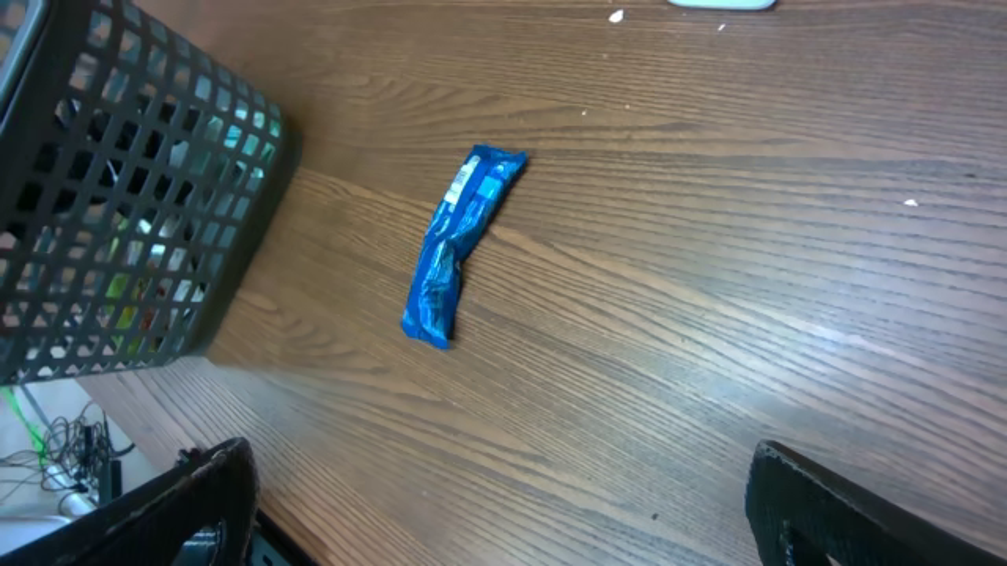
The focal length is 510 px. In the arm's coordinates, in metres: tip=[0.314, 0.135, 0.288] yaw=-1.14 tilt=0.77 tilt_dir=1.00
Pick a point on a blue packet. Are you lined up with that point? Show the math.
Blue packet: pixel (491, 167)
Where the gripper would land if lowered straight down: (700, 407)
Error right in the image ≈ -0.156 m
Error up in the image ≈ 0.202 m
Image right, in the arm's axes = (cos(yaw), sin(yaw)) = (cos(-1.14), sin(-1.14)) = (0.418, -0.909)
Image up, in the arm's axes = (-sin(yaw), cos(yaw)) = (0.909, 0.418)
Move = error right × image right + error up × image up = -0.156 × (0.418, -0.909) + 0.202 × (0.909, 0.418) = (0.118, 0.226) m
Target = tip + move = (0.314, 0.135) + (0.118, 0.226) = (0.432, 0.361) m
Distance to move = √(0.118² + 0.226²) = 0.255 m
Lined up (within 0.02 m)? 0.255 ≥ 0.02, so no
